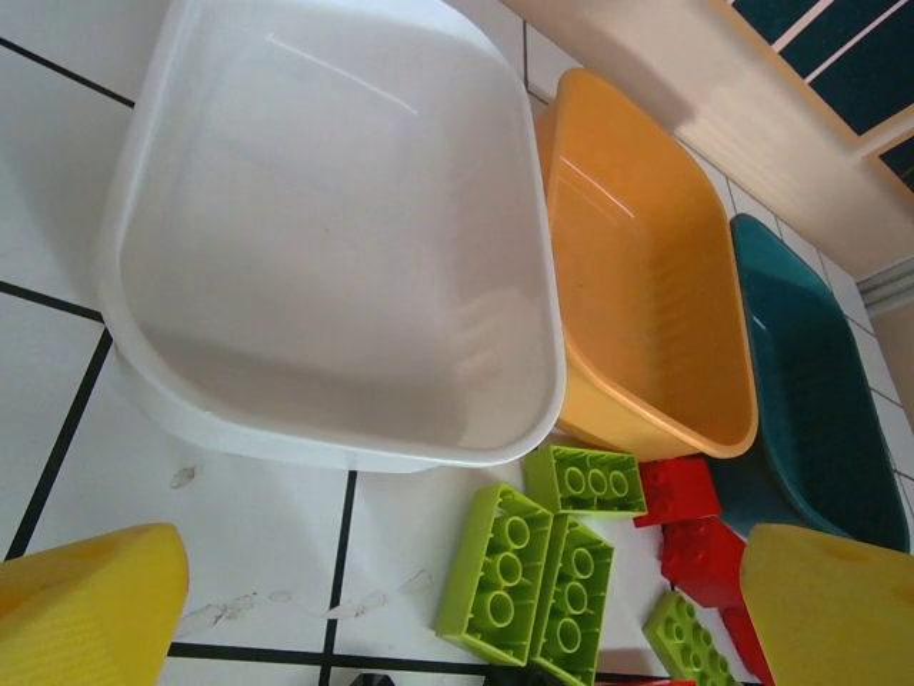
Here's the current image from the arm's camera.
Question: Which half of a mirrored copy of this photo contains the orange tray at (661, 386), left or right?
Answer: left

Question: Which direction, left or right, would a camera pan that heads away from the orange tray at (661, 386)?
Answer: left

